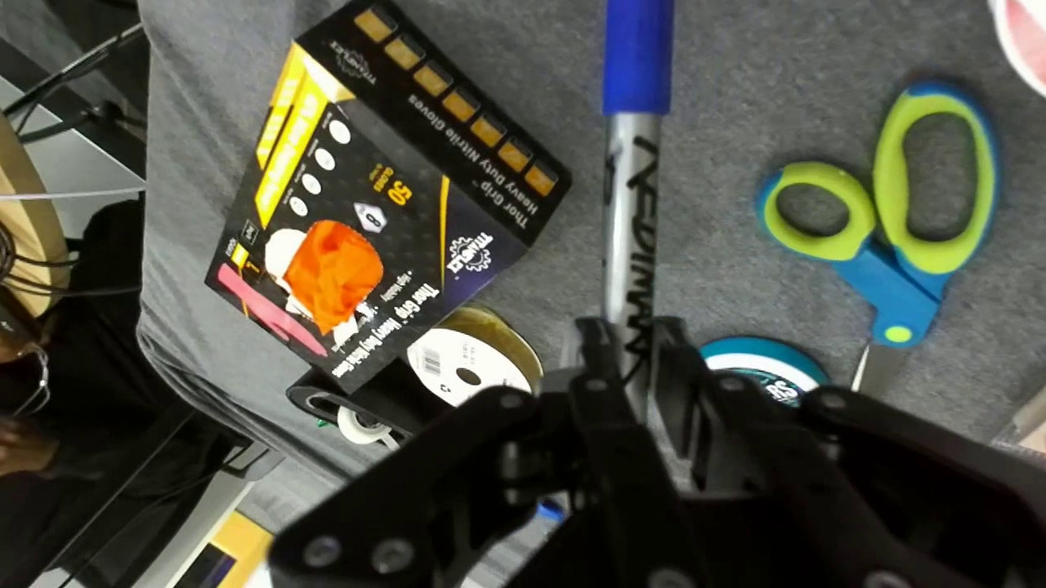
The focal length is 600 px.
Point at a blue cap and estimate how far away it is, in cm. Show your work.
Position in the image: (637, 60)
Edge pixels: (605, 56), (671, 59)
Size in the image = √((671 - 605)² + (59 - 56)²) = 66 px
Physical size ≈ 1.6 cm
Distance = focal length · physical size / size in the image = 600 · 1.6 / 66 = 14.5 cm
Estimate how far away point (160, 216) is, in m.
0.488
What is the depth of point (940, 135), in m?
0.223
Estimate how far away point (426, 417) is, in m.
0.482
